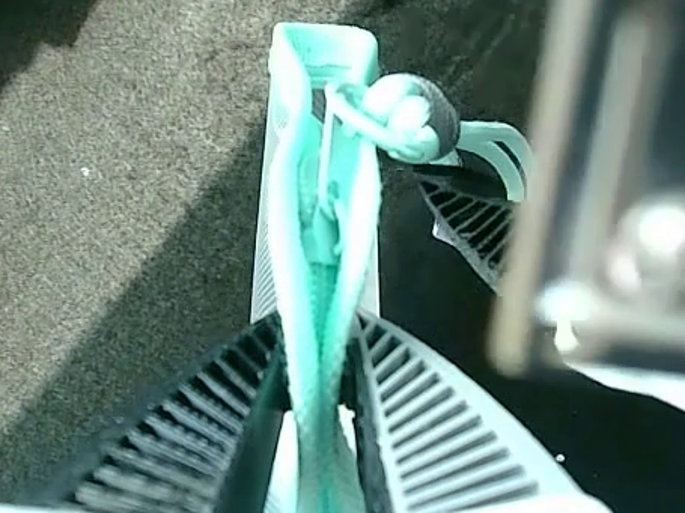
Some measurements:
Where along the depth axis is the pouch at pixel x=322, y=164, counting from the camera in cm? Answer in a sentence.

The camera's distance to the pouch at pixel x=322, y=164 comes out to 12.8 centimetres.

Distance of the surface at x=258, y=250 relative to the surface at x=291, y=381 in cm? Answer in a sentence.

The distance from the surface at x=291, y=381 to the surface at x=258, y=250 is 15.2 centimetres.

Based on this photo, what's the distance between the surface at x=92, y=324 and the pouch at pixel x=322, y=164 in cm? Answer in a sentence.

The surface at x=92, y=324 and the pouch at pixel x=322, y=164 are 19.0 centimetres apart.

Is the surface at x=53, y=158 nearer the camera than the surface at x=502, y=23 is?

no

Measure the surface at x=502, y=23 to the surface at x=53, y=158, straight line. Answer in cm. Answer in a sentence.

Measured in 3D, the distance from the surface at x=502, y=23 to the surface at x=53, y=158 is 18.6 centimetres.

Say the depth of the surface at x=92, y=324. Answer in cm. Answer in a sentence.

In camera coordinates, the surface at x=92, y=324 has a depth of 28.5 centimetres.

